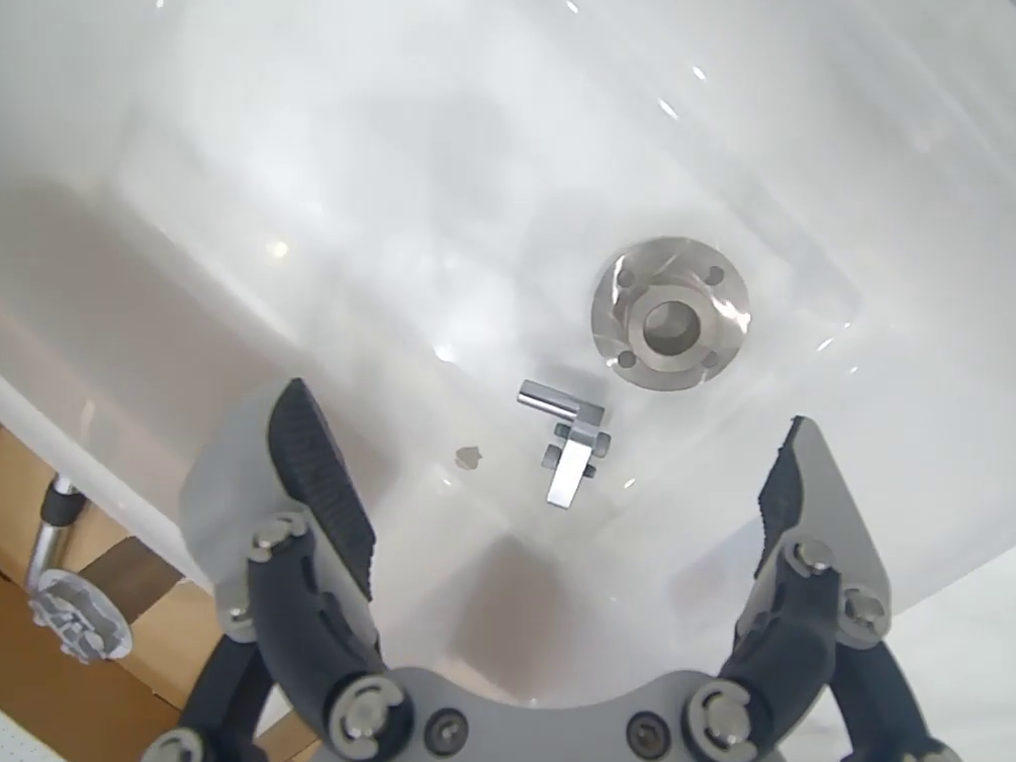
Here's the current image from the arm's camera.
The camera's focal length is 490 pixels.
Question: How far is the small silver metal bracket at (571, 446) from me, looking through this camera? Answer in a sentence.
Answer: The estimated depth of the small silver metal bracket at (571, 446) from the camera is 19.3 cm.

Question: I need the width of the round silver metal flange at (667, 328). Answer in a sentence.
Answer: The width of the round silver metal flange at (667, 328) is 5.5 cm.

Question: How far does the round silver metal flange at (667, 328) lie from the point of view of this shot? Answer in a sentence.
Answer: The round silver metal flange at (667, 328) appears at a camera distance of 17.3 cm.

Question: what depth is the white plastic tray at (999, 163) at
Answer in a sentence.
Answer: The camera is separated from the white plastic tray at (999, 163) by 13.9 cm.

